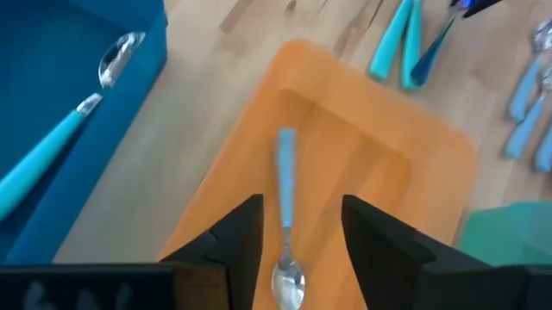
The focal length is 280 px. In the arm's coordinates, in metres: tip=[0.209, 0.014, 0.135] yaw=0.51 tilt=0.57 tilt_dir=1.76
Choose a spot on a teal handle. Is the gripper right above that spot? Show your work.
Teal handle: at (18, 182)
Going straight down, the gripper lands at: (257, 209)
Gap right in the picture ≈ -0.186 m
Gap up in the picture ≈ 0.022 m
Picture right, in the arm's axes = (cos(yaw), sin(yaw)) = (cos(0.51), sin(0.51)) = (0.873, 0.488)
Picture up, in the arm's axes = (-sin(yaw), cos(yaw)) = (-0.488, 0.873)
Move = gap right × picture right + gap up × picture up = -0.186 × (0.873, 0.488) + 0.022 × (-0.488, 0.873) = (-0.173, -0.072) m
Goal = tip + move = (0.209, 0.014) + (-0.173, -0.072) = (0.036, -0.058) m
Length of the move = √((-0.173)² + (-0.072)²) = 0.187 m
Lined up (within 0.02 m)? 0.187 ≥ 0.02, so no
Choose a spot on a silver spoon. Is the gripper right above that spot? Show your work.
Silver spoon: at (288, 275)
Going straight down, the gripper lands at: (257, 209)
Gap right in the picture ≈ 0.025 m
Gap up in the picture ≈ -0.055 m
Picture right, in the arm's axes = (cos(yaw), sin(yaw)) = (cos(0.51), sin(0.51)) = (0.873, 0.488)
Picture up, in the arm's axes = (-sin(yaw), cos(yaw)) = (-0.488, 0.873)
Move = gap right × picture right + gap up × picture up = 0.025 × (0.873, 0.488) + (-0.055) × (-0.488, 0.873) = (0.049, -0.036) m
Goal = tip + move = (0.209, 0.014) + (0.049, -0.036) = (0.258, -0.022) m
Length of the move = √(0.049² + (-0.036)²) = 0.061 m
Lined up (within 0.02 m)? 0.061 ≥ 0.02, so no
